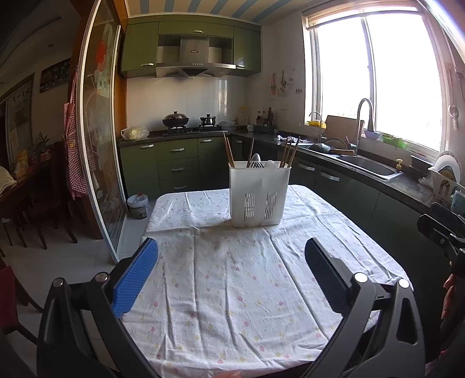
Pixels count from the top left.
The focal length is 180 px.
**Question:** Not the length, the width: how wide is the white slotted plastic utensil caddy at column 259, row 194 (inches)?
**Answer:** I'd estimate 5.4in.

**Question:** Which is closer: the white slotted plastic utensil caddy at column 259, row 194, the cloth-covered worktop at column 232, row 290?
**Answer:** Pretty sure it's the cloth-covered worktop.

